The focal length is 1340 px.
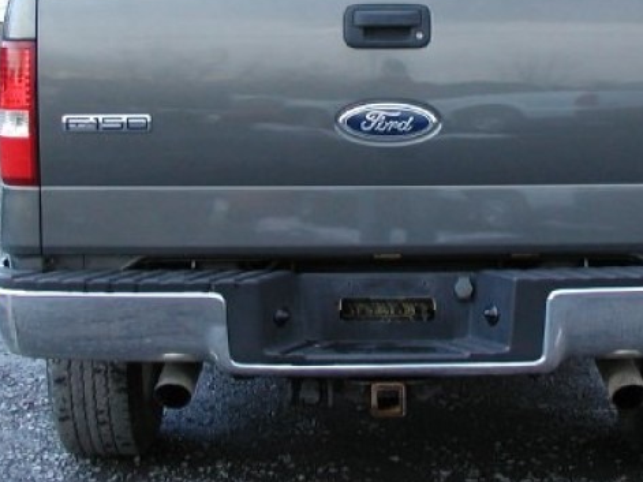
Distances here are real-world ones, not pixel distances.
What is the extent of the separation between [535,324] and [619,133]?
0.53 metres

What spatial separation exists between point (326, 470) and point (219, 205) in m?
1.16

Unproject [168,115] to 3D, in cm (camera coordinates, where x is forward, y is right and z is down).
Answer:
(340, -39, -32)

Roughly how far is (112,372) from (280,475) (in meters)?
0.63

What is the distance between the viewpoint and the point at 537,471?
13.7 ft

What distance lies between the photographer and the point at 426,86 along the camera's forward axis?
3.35 metres

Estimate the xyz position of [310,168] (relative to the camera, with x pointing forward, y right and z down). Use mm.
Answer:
(3401, -27, -184)

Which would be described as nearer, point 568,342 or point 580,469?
point 568,342

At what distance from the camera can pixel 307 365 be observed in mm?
3428

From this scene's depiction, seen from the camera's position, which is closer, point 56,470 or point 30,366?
point 56,470

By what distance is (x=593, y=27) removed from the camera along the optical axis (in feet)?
10.9

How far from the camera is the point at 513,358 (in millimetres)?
3393

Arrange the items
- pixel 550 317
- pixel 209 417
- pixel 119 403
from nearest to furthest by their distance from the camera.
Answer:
1. pixel 550 317
2. pixel 119 403
3. pixel 209 417

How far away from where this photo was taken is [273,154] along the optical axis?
11.2 ft

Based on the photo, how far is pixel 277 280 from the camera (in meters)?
3.47

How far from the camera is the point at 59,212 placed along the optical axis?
3.46m

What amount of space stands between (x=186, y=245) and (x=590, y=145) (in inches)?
41.8

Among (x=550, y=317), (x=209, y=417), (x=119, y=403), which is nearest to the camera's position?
(x=550, y=317)

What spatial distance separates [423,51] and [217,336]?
0.88 m

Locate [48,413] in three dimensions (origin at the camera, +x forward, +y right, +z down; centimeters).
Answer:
(477, -94, 59)

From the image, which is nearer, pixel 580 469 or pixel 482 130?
pixel 482 130

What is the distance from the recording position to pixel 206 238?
3452 mm

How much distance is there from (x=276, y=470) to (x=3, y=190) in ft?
4.36
